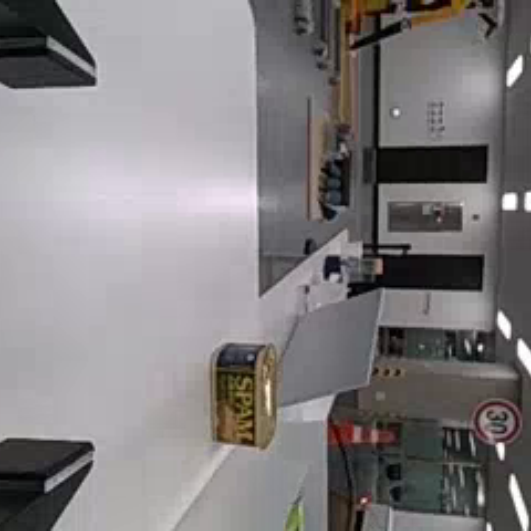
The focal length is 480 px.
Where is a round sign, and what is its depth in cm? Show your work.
Pixel: (496, 423)
Edge pixels: (472, 421), (521, 421)
Apparent size = 521 − 472 = 49 px
Physical size ≈ 45.2 cm
Distance from the camera = focal length × physical size / apparent size = 480 × 45.2 / 49 = 442.8 cm
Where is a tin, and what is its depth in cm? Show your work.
Pixel: (244, 394)
Edge pixels: (244, 344), (244, 445)
Apparent size = 445 − 344 = 101 px
Physical size ≈ 9.7 cm
Distance from the camera = focal length × physical size / apparent size = 480 × 9.7 / 101 = 46.1 cm
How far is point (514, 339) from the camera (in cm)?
777.3
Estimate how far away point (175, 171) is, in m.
0.380
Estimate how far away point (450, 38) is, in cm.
921.4
